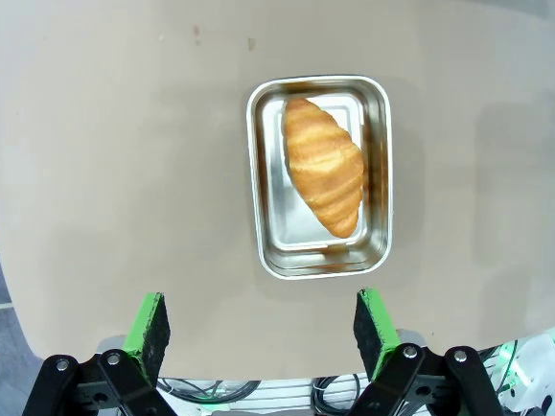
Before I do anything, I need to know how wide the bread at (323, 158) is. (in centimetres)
About 7.1 cm
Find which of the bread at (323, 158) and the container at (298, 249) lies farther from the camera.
The container
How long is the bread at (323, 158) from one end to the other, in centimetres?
About 12.6 cm
